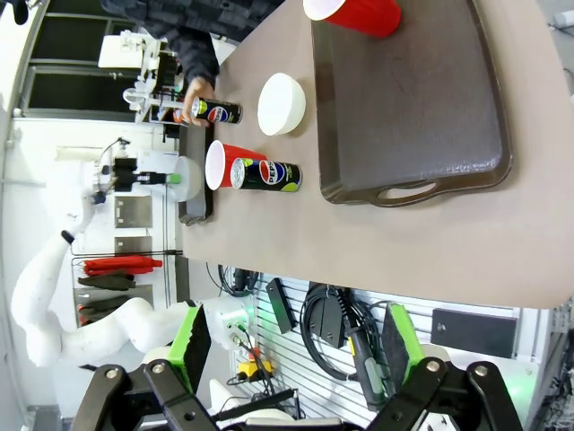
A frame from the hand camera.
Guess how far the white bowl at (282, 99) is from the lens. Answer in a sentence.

By my estimate, the white bowl at (282, 99) is 21.0 inches from the camera.

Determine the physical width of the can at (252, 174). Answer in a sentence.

The breadth of the can at (252, 174) is about 2.0 inches.

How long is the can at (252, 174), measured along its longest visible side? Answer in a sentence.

In real life, the can at (252, 174) is about 4.9 inches long.

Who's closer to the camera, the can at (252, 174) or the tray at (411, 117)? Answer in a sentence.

From the camera's viewpoint, the closer of the can at (252, 174) and the tray at (411, 117) is the tray.

